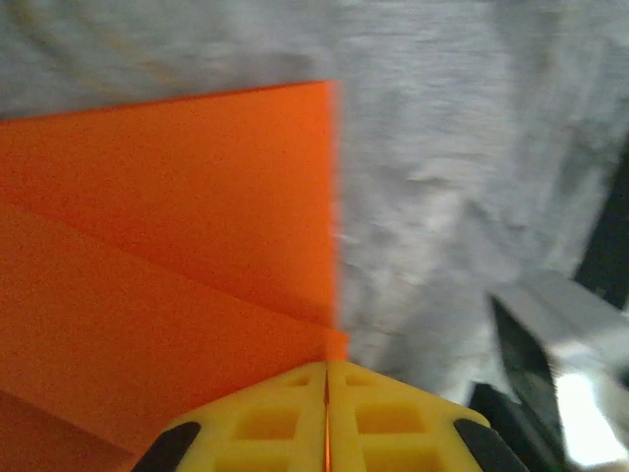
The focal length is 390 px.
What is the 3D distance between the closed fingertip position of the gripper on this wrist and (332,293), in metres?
0.023

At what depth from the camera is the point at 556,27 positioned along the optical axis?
15.7 cm

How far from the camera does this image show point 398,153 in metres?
0.111

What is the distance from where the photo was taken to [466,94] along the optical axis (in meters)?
0.126

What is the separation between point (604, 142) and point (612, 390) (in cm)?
23.6

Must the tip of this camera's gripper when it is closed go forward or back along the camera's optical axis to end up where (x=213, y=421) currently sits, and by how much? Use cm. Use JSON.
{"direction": "back", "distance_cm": 2.9}

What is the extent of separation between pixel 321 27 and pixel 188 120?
0.037 metres

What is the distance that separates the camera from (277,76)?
0.077 meters

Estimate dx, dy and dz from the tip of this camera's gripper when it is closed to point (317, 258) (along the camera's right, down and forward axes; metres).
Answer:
(-0.002, -0.030, 0.003)

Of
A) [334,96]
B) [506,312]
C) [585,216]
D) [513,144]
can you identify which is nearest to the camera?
[334,96]

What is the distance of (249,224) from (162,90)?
29mm

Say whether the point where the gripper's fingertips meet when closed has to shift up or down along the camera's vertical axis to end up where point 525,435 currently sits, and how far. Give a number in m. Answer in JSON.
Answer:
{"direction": "down", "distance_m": 0.037}

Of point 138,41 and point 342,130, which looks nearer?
point 138,41

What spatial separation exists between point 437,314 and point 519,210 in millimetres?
73

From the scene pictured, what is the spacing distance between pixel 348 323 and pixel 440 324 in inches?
2.56

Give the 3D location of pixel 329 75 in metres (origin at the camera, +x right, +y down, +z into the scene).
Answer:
(0.002, -0.036, 0.086)

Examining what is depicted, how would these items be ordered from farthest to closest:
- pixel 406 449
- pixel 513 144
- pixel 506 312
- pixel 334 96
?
pixel 513 144 → pixel 506 312 → pixel 334 96 → pixel 406 449

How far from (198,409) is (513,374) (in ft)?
0.352

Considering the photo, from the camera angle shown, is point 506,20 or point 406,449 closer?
point 406,449

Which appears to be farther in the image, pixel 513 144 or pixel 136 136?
pixel 513 144

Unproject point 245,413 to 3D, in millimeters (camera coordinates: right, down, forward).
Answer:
(-13, 32, 69)

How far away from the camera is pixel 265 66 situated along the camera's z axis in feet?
0.245

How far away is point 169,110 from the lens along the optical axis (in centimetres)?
6.3

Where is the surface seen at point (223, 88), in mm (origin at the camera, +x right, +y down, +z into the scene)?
(-18, -27, 70)

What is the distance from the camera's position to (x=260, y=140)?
2.96 inches

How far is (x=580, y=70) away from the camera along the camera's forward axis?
19.0 centimetres

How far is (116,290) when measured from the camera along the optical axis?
55 millimetres
